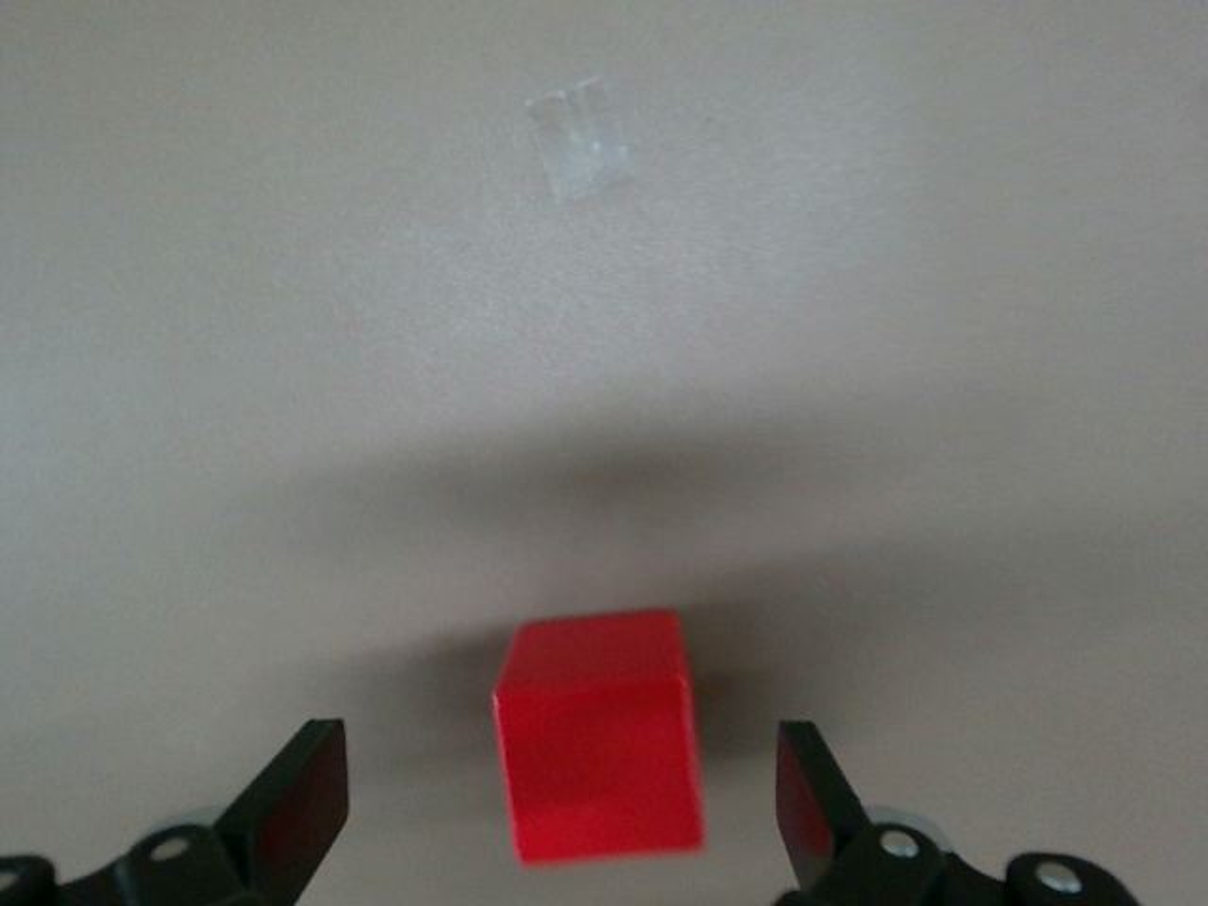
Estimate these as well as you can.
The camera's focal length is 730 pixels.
**Question:** open gripper how much for the red block?
**Answer:** 4.8 cm.

**Question:** Could you estimate how far the red block is from the camera?
**Answer:** 18.0 cm.

